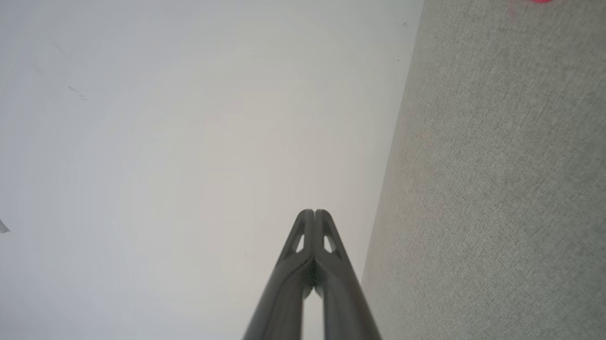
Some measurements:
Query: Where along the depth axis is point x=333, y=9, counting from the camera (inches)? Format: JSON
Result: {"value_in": 19}
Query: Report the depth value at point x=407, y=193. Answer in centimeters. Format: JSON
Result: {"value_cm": 30}
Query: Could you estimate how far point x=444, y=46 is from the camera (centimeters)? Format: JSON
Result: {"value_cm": 23}
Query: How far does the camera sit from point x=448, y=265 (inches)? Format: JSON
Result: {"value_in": 8}
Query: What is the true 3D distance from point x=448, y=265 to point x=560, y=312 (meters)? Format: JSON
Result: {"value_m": 0.09}
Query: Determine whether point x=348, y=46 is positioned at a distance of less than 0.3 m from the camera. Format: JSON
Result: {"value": false}
